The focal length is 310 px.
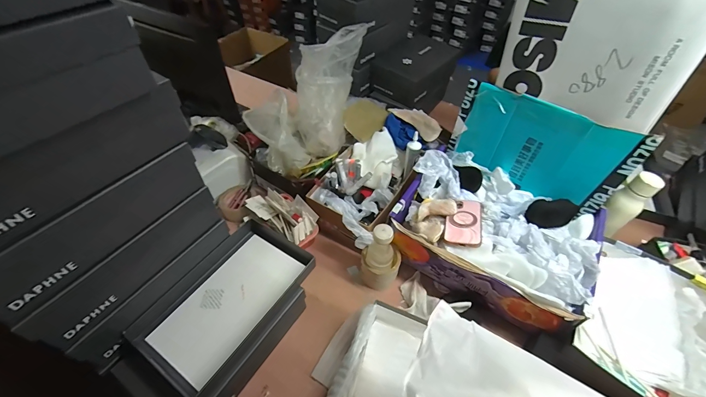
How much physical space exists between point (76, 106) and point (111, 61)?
5.9cm

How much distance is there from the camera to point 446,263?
0.643m

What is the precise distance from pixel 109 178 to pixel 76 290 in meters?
0.166

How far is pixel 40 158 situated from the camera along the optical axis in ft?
1.061

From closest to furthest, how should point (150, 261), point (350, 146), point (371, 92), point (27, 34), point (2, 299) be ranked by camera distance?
point (27, 34) → point (2, 299) → point (150, 261) → point (350, 146) → point (371, 92)

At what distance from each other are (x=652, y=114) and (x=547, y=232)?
26.7 cm

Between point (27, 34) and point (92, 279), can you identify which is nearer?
point (27, 34)

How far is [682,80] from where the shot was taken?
48.9cm

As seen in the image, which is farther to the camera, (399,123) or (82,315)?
(399,123)

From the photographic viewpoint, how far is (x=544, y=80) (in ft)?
1.988

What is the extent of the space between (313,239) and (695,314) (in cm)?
81.9

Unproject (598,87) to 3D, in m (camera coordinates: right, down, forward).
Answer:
(0.442, -0.200, 0.558)

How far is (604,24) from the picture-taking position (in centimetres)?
50.5

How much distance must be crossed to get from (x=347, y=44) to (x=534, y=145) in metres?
0.497

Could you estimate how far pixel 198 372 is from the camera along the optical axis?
491 mm

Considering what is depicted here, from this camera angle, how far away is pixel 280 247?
0.647 metres

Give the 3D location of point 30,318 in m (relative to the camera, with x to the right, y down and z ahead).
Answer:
(-0.404, 0.150, 0.389)

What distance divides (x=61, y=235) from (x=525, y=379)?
567mm

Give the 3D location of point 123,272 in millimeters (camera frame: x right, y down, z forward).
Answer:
(-355, 114, 479)

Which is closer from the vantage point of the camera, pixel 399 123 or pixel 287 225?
pixel 287 225

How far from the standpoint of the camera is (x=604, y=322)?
2.148ft

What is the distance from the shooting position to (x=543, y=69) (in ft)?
1.956

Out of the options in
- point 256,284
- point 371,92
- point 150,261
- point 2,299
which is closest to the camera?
point 2,299
